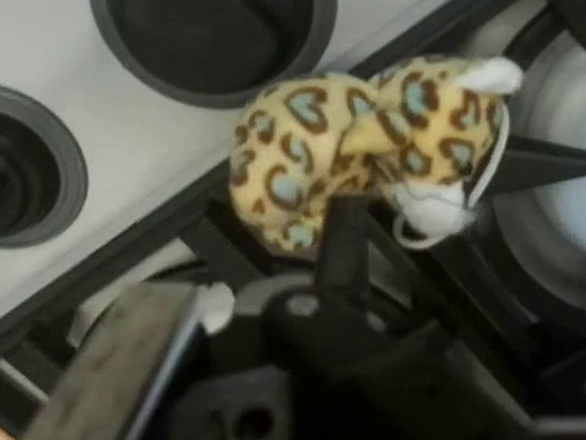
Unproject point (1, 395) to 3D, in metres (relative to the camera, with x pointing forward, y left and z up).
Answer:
(0.310, 0.096, -0.058)

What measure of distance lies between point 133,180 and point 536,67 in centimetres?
12.4

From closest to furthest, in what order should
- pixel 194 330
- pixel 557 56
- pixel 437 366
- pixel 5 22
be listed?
pixel 437 366
pixel 194 330
pixel 557 56
pixel 5 22

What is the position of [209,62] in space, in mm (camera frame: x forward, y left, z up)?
(229, 22, 42)

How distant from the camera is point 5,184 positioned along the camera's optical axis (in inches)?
10.52

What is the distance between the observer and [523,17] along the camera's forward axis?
0.207 metres

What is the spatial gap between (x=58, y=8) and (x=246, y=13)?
0.181 feet

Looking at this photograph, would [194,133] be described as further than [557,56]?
Yes

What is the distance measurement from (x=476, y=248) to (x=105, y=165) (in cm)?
11.2

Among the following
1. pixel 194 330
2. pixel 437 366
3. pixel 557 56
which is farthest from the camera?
pixel 557 56

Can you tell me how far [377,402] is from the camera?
9.1cm

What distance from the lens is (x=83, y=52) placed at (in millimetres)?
244

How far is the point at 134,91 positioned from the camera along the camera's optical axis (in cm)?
24.7

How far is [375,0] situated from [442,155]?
6.4 cm

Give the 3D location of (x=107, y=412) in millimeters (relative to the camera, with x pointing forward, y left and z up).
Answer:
(99, 20, -21)

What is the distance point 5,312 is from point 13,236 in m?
0.033

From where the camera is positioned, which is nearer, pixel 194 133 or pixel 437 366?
pixel 437 366

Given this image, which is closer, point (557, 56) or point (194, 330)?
point (194, 330)

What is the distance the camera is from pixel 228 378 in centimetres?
10.8

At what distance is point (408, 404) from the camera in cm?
8.9

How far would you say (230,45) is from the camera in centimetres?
22.5

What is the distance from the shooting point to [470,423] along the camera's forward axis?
8.5 centimetres

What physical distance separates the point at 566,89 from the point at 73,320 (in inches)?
6.85
